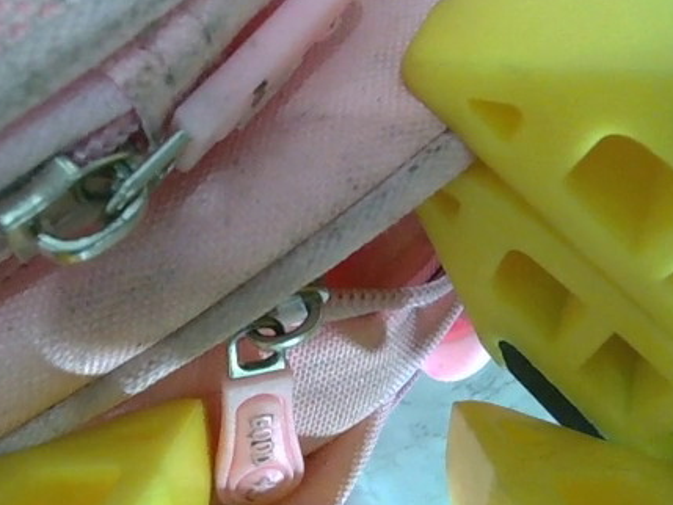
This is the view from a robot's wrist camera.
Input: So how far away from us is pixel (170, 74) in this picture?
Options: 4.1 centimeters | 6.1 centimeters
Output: 6.1 centimeters
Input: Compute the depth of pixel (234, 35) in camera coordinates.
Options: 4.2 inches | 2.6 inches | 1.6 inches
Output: 2.6 inches
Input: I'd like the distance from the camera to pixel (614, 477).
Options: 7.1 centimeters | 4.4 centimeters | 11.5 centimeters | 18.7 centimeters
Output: 7.1 centimeters
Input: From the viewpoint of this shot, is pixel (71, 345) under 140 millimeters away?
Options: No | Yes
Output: Yes
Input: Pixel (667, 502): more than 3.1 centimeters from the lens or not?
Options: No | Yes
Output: Yes
